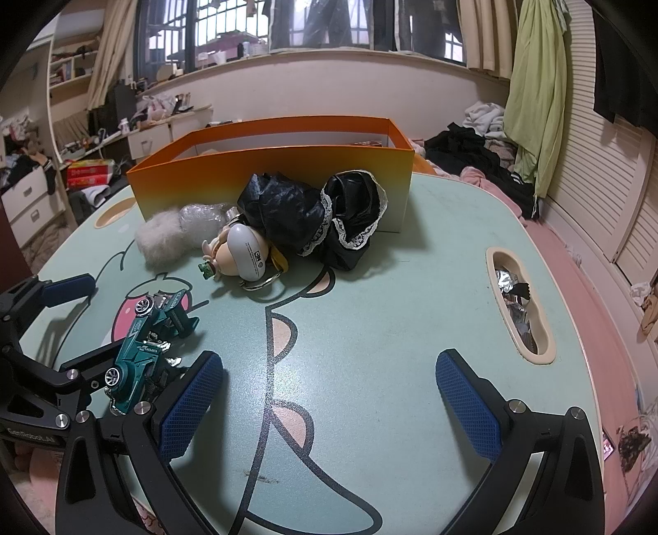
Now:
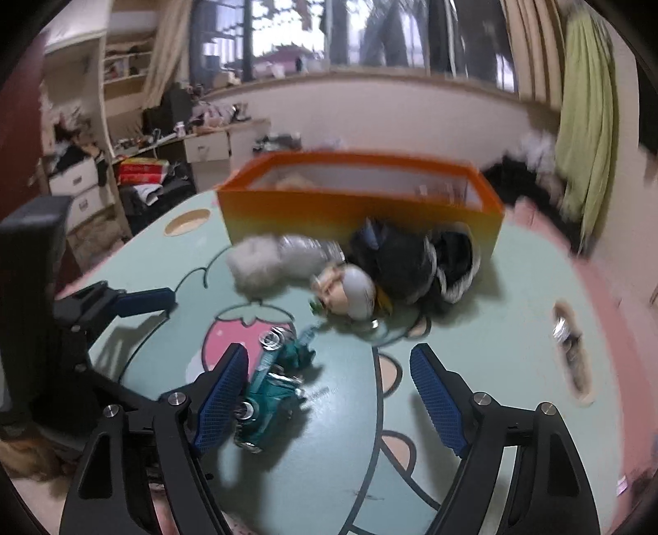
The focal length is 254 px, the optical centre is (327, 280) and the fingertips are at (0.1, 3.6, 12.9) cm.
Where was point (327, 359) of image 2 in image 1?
[217, 324]
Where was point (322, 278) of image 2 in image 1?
[213, 241]
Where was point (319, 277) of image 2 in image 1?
[212, 240]
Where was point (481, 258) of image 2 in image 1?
[389, 202]
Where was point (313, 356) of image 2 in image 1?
[197, 321]
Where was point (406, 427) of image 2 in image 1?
[300, 395]
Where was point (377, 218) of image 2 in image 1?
[267, 172]
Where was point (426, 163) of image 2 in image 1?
[339, 119]
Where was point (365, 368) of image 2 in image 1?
[256, 331]
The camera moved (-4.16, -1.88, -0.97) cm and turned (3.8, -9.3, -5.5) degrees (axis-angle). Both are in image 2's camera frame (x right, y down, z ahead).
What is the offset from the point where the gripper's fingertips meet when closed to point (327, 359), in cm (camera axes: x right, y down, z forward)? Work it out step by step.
Same point in image 1: (217, 324)
Lens distortion: too large to triangulate
Estimated depth ≈ 14.8 cm
Right of the camera = (x − centre x) × depth ÷ focal length = (327 − 327) × 14.8 ÷ 254 = 0.0 cm
Down from the camera = (y − centre y) × depth ÷ focal length = (359 − 280) × 14.8 ÷ 254 = 4.6 cm
Offset = (right, down, depth) − fingertips = (0.0, 4.6, 14.8) − (0.1, 3.6, 12.9) = (-0.1, 1.0, 1.9) cm
Between the fingers? no
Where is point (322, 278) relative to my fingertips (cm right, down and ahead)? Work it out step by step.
Same point in image 1: (213, 241)
Lens distortion: too large to triangulate
Estimated depth ≈ 16.3 cm
Right of the camera = (x − centre x) × depth ÷ focal length = (322 − 327) × 16.3 ÷ 254 = -0.3 cm
Down from the camera = (y − centre y) × depth ÷ focal length = (278 − 280) × 16.3 ÷ 254 = -0.1 cm
Offset = (right, down, depth) − fingertips = (-0.3, -0.1, 16.3) − (0.1, 3.6, 12.9) = (-0.4, -3.7, 3.4) cm
Between the fingers? no
